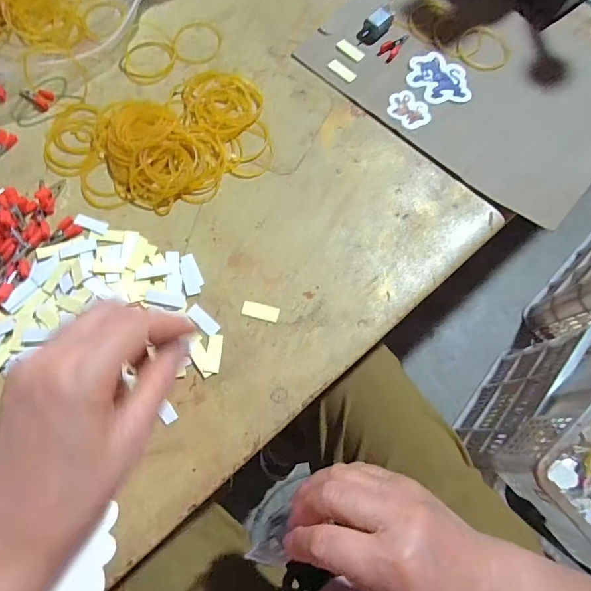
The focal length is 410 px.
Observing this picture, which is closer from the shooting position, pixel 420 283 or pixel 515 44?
pixel 420 283

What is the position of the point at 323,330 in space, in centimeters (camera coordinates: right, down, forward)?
(2.1, 2.6, 31.3)

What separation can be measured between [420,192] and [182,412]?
10.22 inches

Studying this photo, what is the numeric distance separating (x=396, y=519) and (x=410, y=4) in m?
0.443

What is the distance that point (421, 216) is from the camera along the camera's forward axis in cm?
34.5

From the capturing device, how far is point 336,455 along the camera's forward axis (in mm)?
413

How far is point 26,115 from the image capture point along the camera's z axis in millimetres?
360

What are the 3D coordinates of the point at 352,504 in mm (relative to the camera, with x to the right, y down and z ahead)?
(32, 120, 236)

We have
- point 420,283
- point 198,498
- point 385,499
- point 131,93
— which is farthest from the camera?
point 131,93

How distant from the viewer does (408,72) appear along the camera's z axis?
38.7 centimetres

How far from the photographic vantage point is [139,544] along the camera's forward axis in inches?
10.39

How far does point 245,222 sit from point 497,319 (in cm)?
97.5

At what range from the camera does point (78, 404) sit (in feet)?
0.566

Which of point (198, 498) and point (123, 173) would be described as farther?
point (123, 173)

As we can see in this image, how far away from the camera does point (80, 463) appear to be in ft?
0.566

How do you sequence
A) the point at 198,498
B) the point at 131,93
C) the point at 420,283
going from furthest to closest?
the point at 131,93
the point at 420,283
the point at 198,498

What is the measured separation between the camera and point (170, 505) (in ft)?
0.891

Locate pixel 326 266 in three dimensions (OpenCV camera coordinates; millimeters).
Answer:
(25, -23, 329)

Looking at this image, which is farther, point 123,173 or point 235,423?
point 123,173

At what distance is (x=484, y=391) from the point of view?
1.026 metres

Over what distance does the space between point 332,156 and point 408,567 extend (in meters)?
0.300

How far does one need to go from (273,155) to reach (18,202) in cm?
20.9

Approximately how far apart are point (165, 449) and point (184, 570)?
16.3cm
